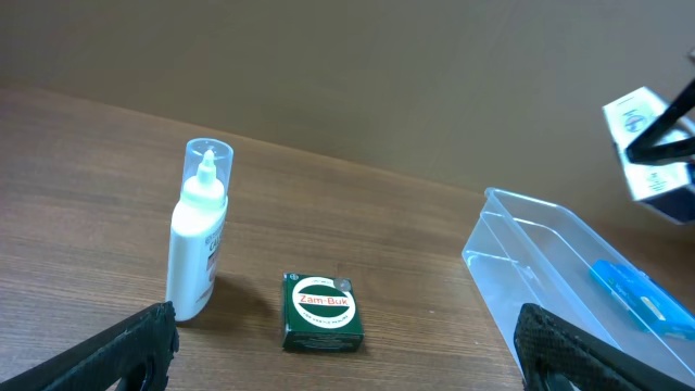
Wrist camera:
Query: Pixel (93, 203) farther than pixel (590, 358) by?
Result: 289 millimetres
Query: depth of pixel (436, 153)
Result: 645 millimetres
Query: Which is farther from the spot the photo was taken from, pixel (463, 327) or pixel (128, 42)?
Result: pixel (128, 42)
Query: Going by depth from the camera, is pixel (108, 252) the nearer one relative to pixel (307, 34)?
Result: yes
